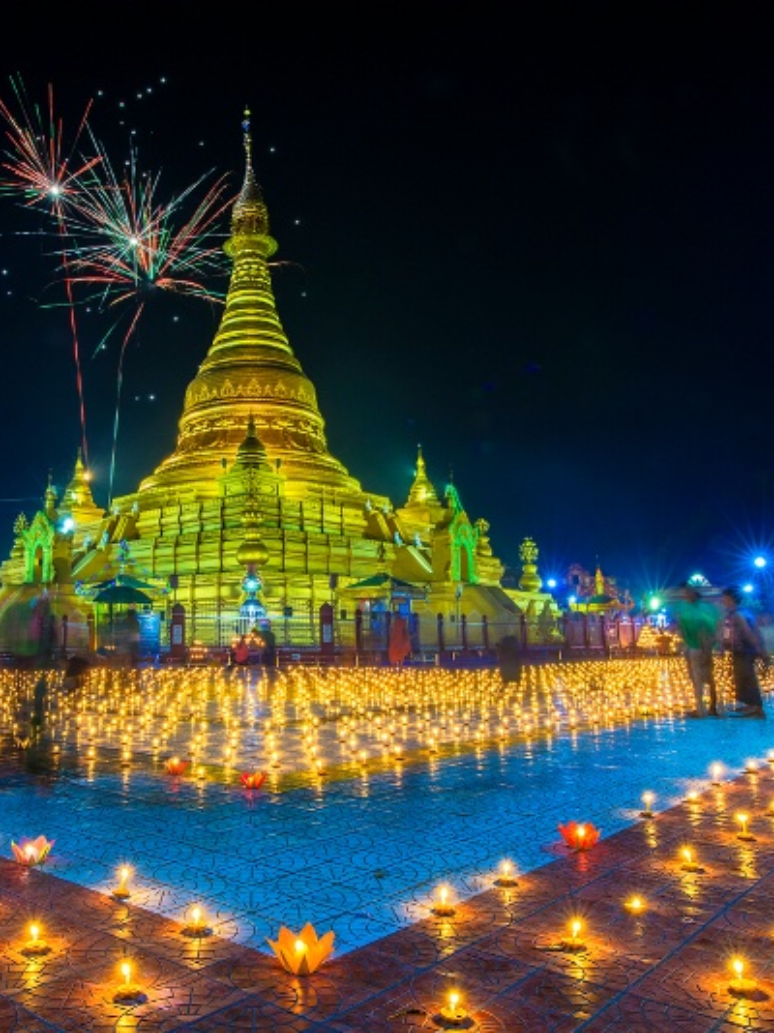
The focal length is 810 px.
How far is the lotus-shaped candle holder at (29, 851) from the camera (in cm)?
488.7
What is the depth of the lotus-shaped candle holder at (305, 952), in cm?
330.2
